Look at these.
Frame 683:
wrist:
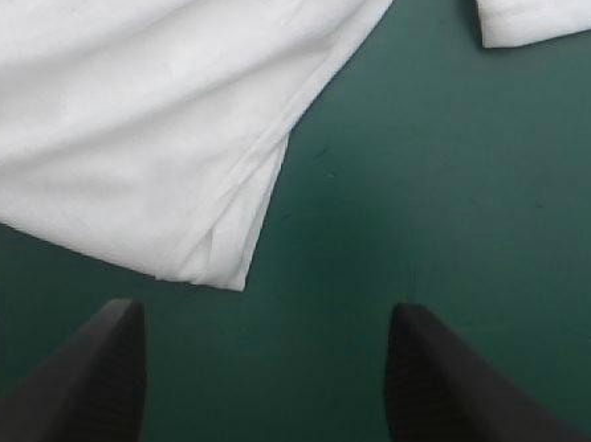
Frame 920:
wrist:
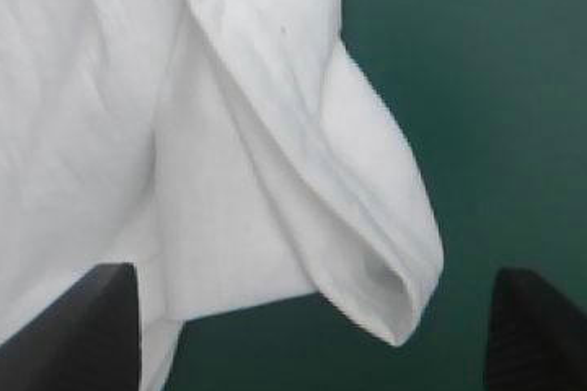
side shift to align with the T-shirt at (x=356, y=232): right 1.3 centimeters
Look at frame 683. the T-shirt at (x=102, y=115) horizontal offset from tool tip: left 6.2 centimeters
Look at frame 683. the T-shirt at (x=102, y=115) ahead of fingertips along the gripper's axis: 14.3 centimeters
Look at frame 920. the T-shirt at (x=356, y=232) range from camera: 23.5 centimeters
